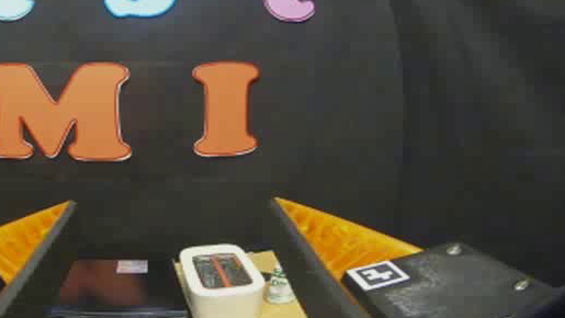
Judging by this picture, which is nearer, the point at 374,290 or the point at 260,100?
the point at 374,290

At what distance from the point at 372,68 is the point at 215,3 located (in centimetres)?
52.3

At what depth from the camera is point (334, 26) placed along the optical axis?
985 mm

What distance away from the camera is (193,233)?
0.95 metres

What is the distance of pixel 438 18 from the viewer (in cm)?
94.1

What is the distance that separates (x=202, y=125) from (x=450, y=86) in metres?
0.72

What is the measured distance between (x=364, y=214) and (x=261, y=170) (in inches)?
16.10

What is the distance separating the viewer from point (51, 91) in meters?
0.73

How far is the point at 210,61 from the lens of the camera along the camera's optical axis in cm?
86.6

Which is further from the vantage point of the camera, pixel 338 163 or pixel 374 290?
pixel 338 163

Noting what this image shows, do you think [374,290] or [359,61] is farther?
[359,61]

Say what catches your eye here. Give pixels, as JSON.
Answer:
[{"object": "dark toaster oven", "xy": [120, 309]}, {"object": "white box", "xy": [222, 283]}]

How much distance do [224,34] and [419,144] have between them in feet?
2.28

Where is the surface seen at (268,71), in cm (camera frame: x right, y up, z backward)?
(-3.4, 26.3, -93.1)

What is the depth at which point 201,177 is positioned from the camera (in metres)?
0.92

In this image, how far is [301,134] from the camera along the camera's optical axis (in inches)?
39.54

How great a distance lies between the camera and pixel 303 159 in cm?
102.3

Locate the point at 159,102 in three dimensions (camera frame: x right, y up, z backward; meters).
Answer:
(-0.302, 0.157, -0.838)
